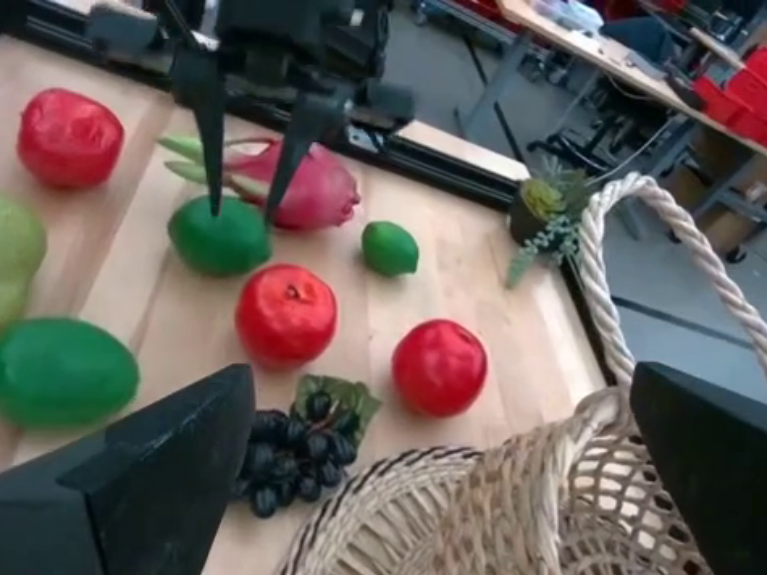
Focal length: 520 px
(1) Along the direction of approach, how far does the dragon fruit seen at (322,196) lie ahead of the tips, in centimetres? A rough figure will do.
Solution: approximately 40 centimetres
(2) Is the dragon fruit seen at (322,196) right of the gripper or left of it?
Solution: left
